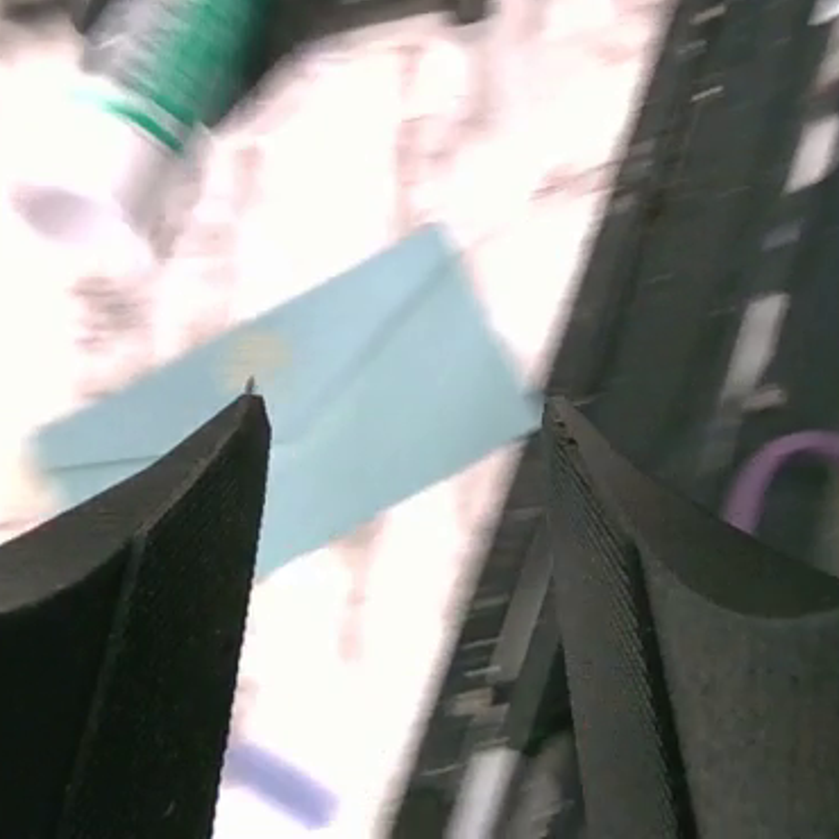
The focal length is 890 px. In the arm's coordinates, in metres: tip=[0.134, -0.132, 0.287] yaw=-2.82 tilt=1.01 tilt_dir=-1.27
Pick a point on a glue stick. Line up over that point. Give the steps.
Glue stick: pixel (168, 51)
Spot straight below the gripper: (418, 424)
Error right in the picture ≈ -0.033 m
Error up in the picture ≈ 0.052 m
Picture right, in the arm's axes = (cos(yaw), sin(yaw)) = (cos(-2.82), sin(-2.82)) = (-0.949, -0.316)
Picture up, in the arm's axes = (-sin(yaw), cos(yaw)) = (0.316, -0.949)
Move = error right · picture right + error up · picture up = -0.033 · (-0.949, -0.316) + 0.052 · (0.316, -0.949) = (0.048, -0.039) m
Target = tip + move = (0.134, -0.132) + (0.048, -0.039) = (0.182, -0.171) m
Length of the move = √(0.048² + (-0.039)²) = 0.062 m
Lined up already (within 0.02 m)? 0.062 ≥ 0.02, so no
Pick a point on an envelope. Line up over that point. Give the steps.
Envelope: pixel (384, 375)
Spot straight below the gripper: (418, 424)
Error right in the picture ≈ -0.016 m
Error up in the picture ≈ 0.023 m
Picture right, in the arm's axes = (cos(yaw), sin(yaw)) = (cos(-2.82), sin(-2.82)) = (-0.949, -0.316)
Picture up, in the arm's axes = (-sin(yaw), cos(yaw)) = (0.316, -0.949)
Move = error right · picture right + error up · picture up = -0.016 · (-0.949, -0.316) + 0.023 · (0.316, -0.949) = (0.022, -0.017) m
Target = tip + move = (0.134, -0.132) + (0.022, -0.017) = (0.156, -0.149) m
Length of the move = √(0.022² + (-0.017)²) = 0.028 m
Lined up already (within 0.02 m)? 0.028 ≥ 0.02, so no
